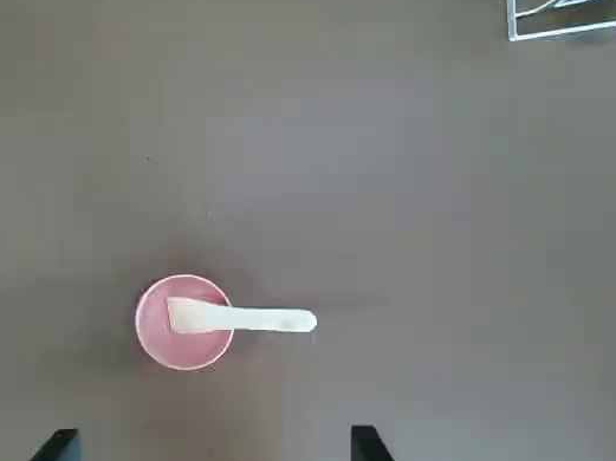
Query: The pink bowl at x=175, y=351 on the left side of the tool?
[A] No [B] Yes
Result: [B]
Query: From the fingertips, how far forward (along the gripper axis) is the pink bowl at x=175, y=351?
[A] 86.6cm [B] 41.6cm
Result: [B]
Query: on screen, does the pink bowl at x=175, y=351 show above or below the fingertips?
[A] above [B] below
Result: [A]
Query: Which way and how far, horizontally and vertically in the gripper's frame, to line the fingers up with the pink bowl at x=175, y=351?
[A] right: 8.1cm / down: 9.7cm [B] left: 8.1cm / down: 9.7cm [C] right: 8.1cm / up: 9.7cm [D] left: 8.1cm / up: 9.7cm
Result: [B]
